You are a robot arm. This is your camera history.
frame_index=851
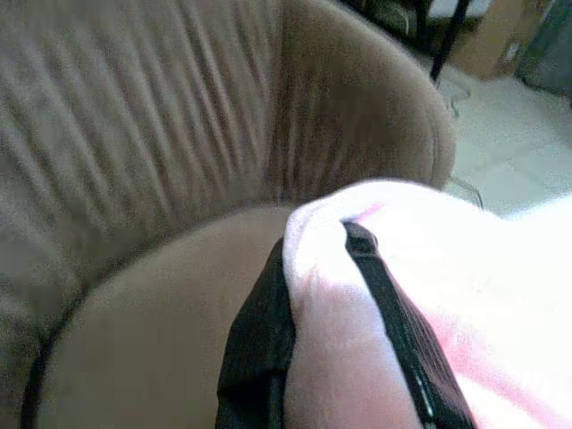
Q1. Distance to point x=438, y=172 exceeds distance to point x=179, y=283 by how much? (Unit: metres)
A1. 0.080

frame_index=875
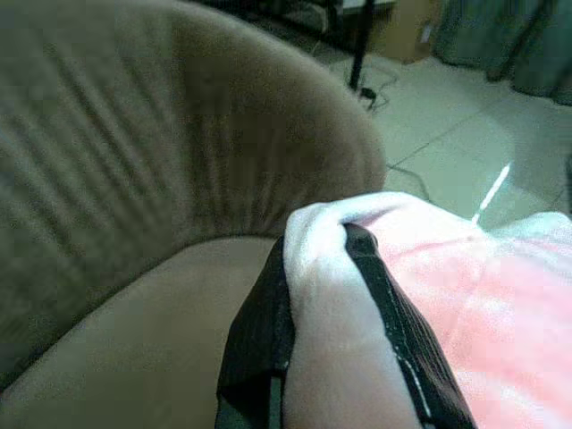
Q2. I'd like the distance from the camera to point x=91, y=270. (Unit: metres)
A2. 0.476

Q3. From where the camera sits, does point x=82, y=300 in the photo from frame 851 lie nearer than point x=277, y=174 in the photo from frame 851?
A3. Yes

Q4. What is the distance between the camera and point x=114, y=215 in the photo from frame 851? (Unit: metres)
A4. 0.476

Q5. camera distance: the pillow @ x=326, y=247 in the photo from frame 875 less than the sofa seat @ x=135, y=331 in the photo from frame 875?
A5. Yes

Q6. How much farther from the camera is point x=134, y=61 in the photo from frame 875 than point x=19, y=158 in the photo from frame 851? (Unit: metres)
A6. 0.086

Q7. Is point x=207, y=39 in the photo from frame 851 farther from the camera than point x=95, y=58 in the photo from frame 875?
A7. Yes

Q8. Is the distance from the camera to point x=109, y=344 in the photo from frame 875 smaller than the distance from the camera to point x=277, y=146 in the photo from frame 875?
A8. Yes

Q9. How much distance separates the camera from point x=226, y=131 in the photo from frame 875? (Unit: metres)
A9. 0.529

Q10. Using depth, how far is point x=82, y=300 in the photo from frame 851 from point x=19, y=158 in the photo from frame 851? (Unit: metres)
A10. 0.202

